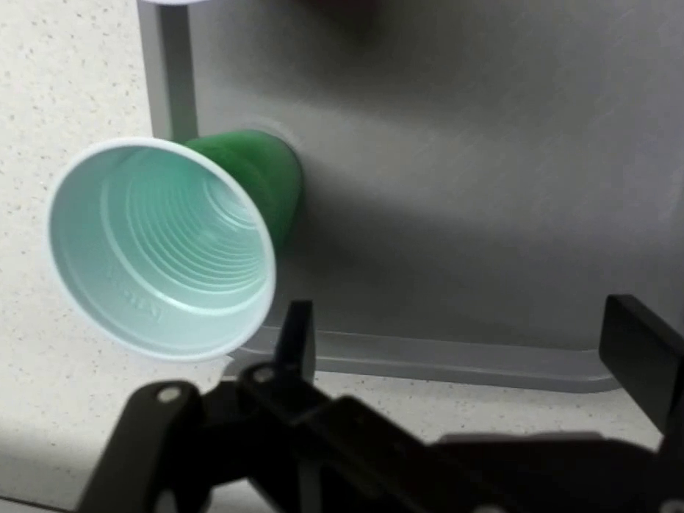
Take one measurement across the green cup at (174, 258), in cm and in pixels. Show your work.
Physical size ≈ 8.8 cm
Endpoints: (66, 170), (258, 327)
Apparent size = √((258 − 66)² + (327 − 170)²) = 248 px
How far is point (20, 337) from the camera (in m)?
0.374
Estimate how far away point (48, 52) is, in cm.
29.6
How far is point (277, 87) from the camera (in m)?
0.287
